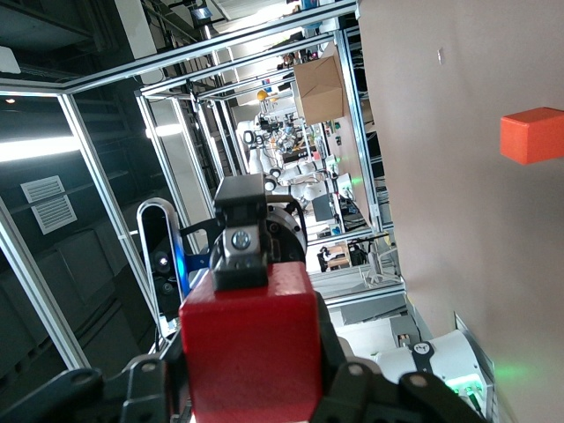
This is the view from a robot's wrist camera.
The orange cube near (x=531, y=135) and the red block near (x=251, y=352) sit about 16.0 inches from each other.
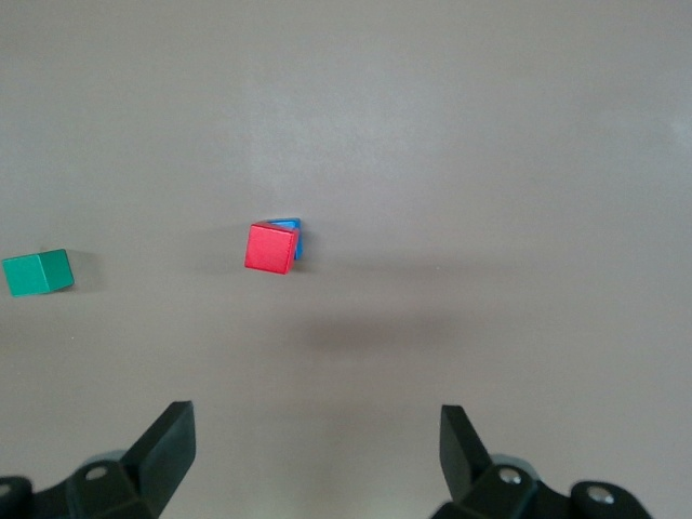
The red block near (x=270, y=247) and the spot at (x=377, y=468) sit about 15.0 inches from each other.
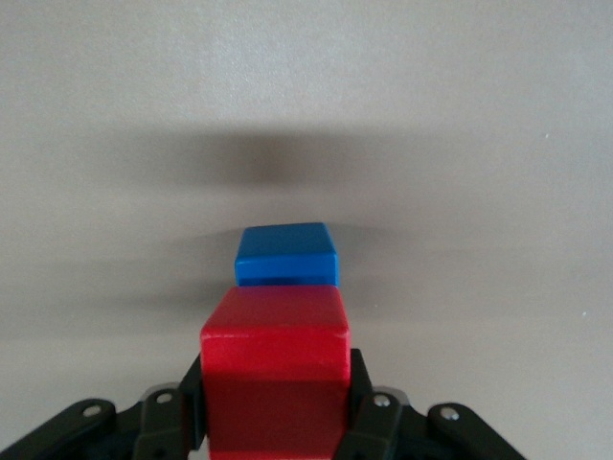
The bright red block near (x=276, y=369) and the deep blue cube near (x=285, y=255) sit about 2.6 inches from each other.
